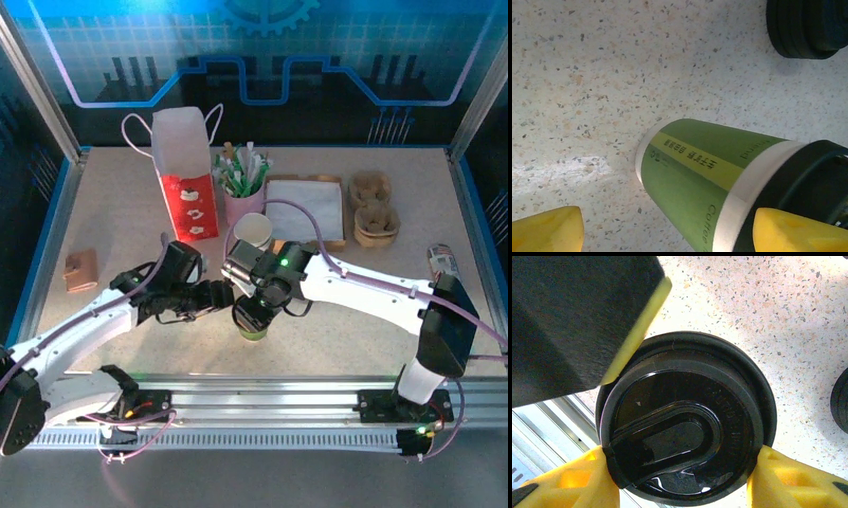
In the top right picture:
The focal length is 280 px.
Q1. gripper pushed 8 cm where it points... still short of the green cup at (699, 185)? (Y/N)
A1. N

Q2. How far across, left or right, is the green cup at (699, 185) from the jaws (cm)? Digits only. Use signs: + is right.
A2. 1.5

